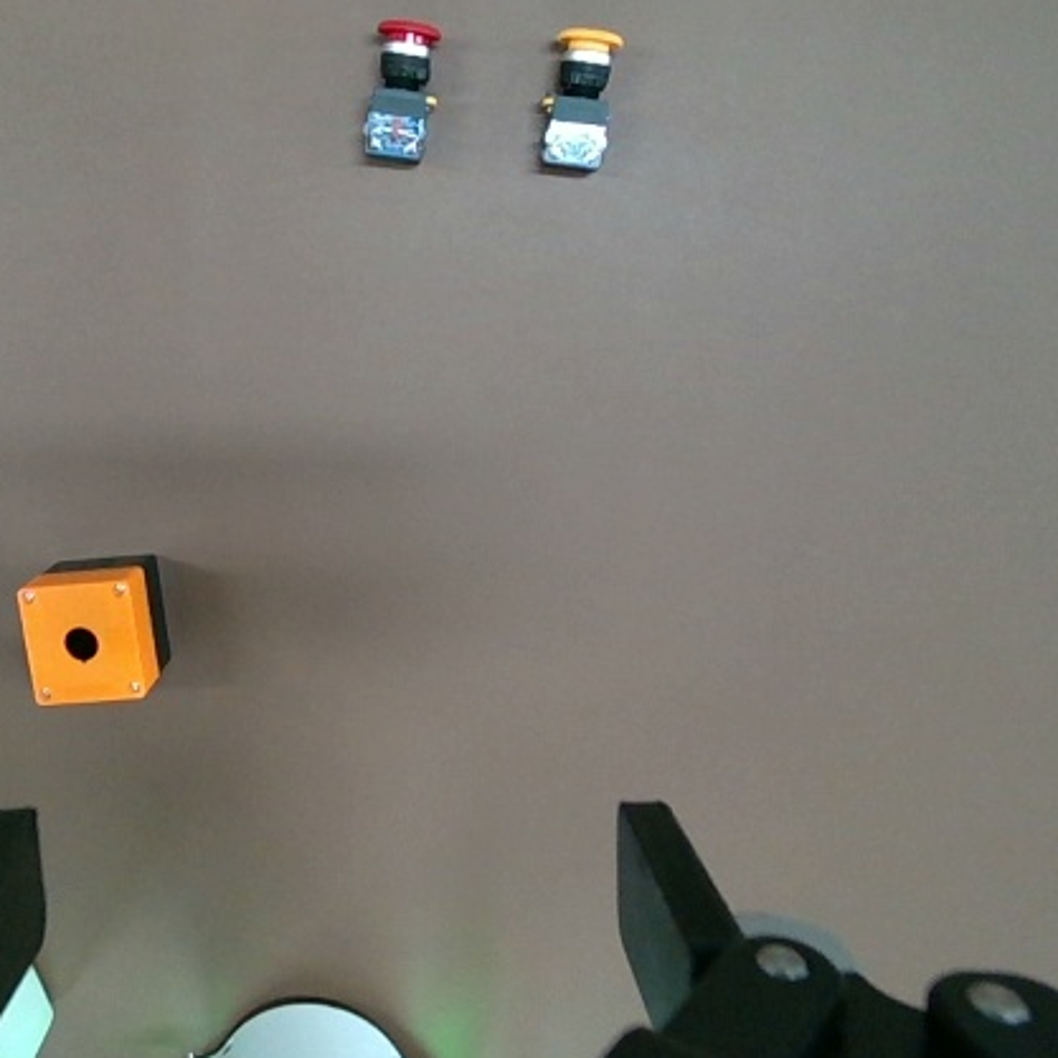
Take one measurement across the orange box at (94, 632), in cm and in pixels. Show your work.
True size ≈ 8.8 cm
Edge pixels: (88, 562), (100, 701)
Apparent size = √((100 - 88)² + (701 - 562)²) = 140 px
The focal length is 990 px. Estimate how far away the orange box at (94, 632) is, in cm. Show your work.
Distance from the camera = focal length · true size / apparent size = 990 · 8.8 / 140 = 62.2 cm
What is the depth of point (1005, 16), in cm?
57.7
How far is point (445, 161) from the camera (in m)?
0.609
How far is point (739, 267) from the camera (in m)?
0.611
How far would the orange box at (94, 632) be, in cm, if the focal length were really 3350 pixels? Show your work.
Distance from the camera = focal length · true size / apparent size = 3350 · 8.8 / 140 = 210.6 cm
